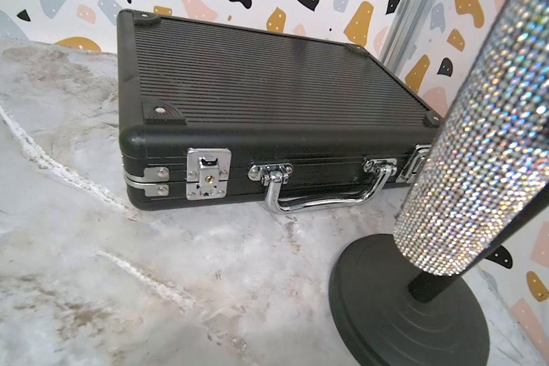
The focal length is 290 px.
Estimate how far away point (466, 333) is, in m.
0.189
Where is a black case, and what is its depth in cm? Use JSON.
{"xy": [297, 101], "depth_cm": 24.3}
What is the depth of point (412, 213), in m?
0.133
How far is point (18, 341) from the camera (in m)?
0.144
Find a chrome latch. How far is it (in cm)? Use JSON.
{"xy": [207, 162], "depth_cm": 19.1}
